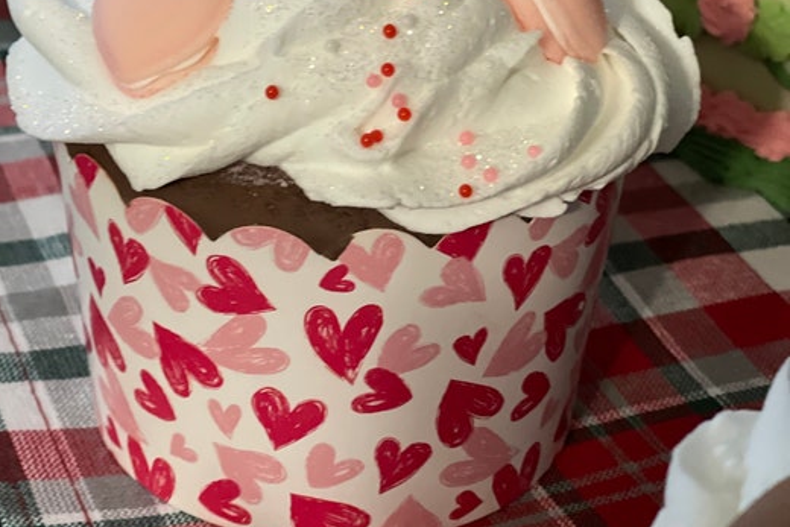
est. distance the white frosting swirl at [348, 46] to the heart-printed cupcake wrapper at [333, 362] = 0.047 m
